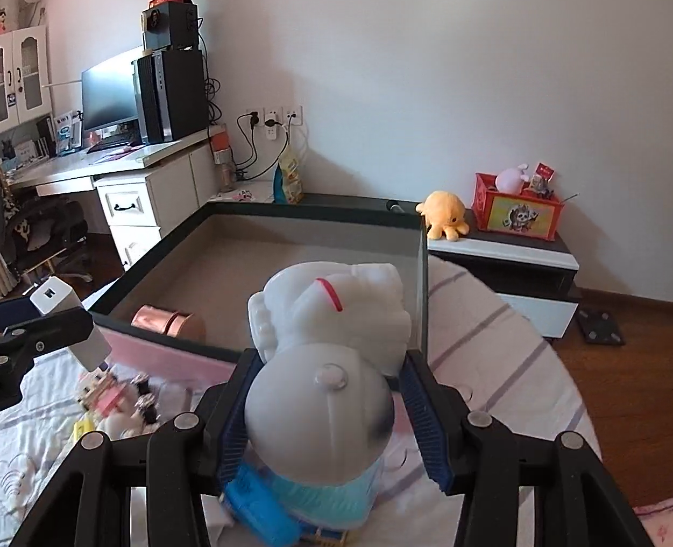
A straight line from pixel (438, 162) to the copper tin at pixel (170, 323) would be 124.3 cm long.
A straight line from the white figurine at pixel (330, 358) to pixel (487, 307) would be 27.5 cm long.
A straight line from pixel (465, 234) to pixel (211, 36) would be 134.5 cm long.
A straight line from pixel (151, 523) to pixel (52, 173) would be 169.5 cm long.
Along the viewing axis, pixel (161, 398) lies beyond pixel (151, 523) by 17.6 cm.
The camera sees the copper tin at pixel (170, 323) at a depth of 23.6 cm.
